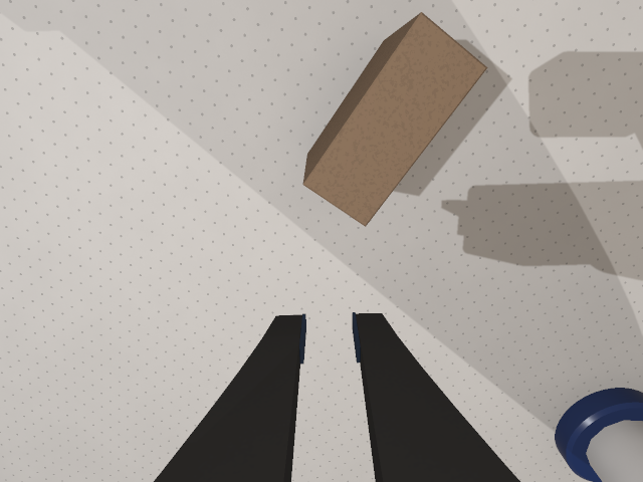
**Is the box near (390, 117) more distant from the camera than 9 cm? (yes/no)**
Yes.

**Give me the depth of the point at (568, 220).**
11.3 in.

